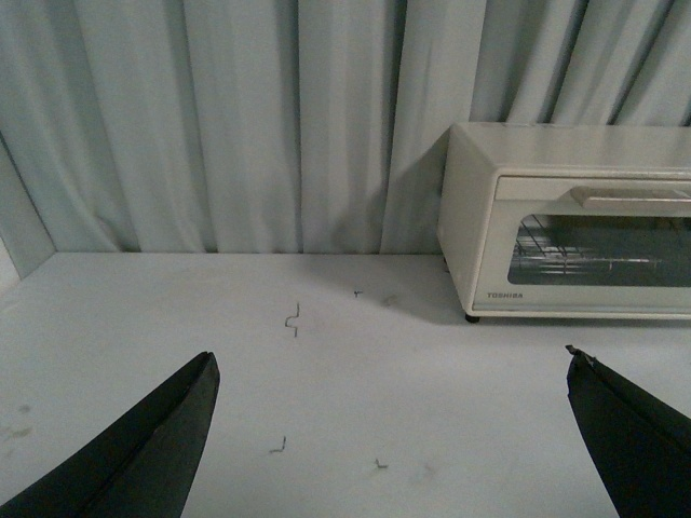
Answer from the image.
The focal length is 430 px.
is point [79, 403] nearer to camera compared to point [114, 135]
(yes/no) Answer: Yes.
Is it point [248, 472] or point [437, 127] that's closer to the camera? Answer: Point [248, 472].
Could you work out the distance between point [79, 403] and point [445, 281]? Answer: 0.453 m.
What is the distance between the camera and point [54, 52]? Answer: 0.490 m.
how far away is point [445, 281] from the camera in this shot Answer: 0.600 m.
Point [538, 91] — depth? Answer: 0.530 m.
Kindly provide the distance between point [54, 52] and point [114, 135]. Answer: 0.105 m.
